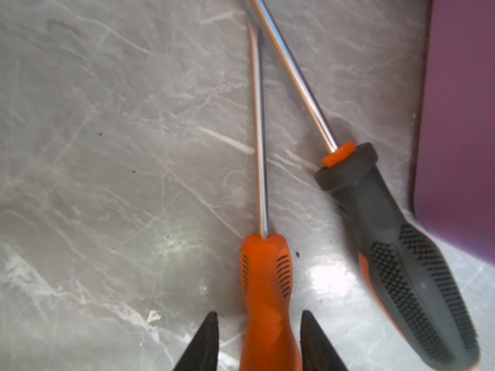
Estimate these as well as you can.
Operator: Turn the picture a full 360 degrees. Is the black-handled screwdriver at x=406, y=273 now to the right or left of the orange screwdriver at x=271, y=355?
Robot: right
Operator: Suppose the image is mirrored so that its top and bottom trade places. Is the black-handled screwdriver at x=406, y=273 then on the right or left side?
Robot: right
